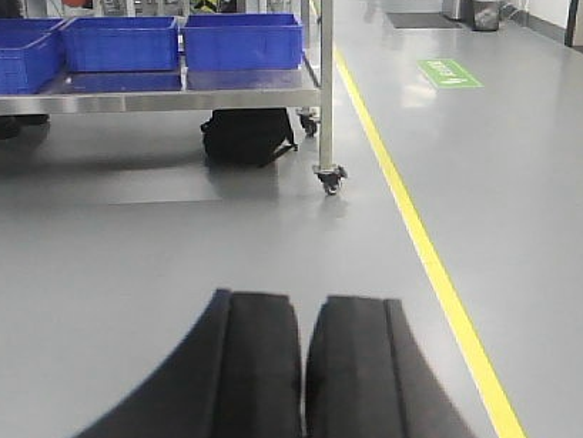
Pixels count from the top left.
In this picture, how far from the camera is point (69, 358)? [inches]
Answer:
Approximately 63.0 in
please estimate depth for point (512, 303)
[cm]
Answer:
Approximately 182.3 cm
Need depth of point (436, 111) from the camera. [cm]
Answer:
Approximately 334.7 cm
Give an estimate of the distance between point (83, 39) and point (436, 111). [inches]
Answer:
Approximately 66.0 in
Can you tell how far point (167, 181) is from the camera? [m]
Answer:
Approximately 2.533 m
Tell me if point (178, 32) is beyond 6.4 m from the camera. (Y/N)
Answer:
N
